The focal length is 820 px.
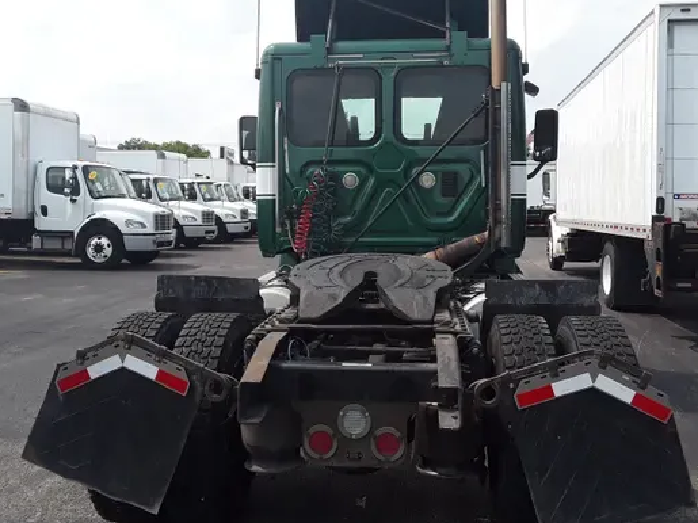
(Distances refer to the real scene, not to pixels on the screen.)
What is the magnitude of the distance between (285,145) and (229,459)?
9.22 feet

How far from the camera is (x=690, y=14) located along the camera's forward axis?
910cm

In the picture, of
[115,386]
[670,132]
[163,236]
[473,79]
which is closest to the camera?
[115,386]

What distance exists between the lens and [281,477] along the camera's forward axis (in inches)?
193

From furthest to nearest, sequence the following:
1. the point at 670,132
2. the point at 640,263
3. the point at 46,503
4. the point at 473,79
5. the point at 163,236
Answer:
the point at 163,236 > the point at 640,263 > the point at 670,132 > the point at 473,79 > the point at 46,503

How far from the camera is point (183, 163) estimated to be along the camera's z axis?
33.7 meters

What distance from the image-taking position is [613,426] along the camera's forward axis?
3.26 meters

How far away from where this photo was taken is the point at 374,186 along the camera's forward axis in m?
6.03

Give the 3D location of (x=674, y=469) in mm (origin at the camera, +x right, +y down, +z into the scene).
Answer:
(1285, 821, 3252)

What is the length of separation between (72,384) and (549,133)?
13.4 feet

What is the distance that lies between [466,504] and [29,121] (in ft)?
53.8

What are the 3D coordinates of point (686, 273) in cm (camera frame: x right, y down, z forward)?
(380, 13, 919)

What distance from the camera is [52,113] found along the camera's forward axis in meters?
19.3

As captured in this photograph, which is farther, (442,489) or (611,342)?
(442,489)

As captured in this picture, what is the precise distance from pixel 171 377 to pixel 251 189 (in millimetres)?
25928

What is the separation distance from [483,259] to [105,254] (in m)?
14.4

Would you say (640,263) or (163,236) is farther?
(163,236)

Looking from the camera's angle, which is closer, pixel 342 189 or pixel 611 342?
pixel 611 342

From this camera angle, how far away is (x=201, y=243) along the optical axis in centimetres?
2568

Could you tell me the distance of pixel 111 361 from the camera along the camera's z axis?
3.52 meters

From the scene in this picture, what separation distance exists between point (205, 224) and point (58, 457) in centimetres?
2097

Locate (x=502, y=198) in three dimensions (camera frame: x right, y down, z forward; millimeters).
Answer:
(939, -386, 5006)

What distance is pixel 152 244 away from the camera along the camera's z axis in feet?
60.2
